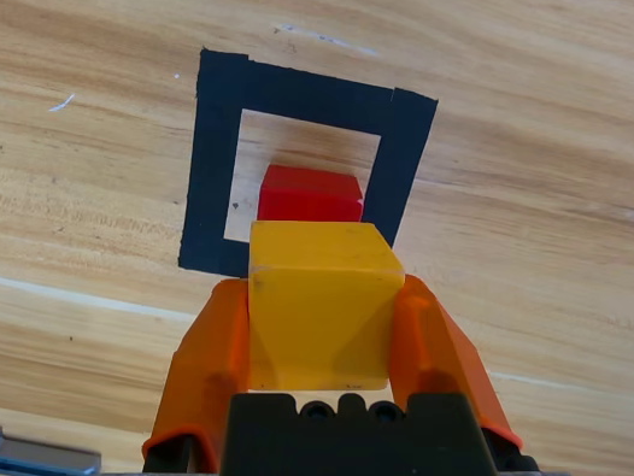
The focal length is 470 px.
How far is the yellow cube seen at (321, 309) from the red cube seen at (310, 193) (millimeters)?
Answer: Roughly 69 mm.
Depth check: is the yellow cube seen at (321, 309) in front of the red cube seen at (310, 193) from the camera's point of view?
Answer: yes
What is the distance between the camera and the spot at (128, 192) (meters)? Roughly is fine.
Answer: 0.22 m from the camera.
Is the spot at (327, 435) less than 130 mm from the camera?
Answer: yes
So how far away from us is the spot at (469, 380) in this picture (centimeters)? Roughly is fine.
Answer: The depth is 10 cm.
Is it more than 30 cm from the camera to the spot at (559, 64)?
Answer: no
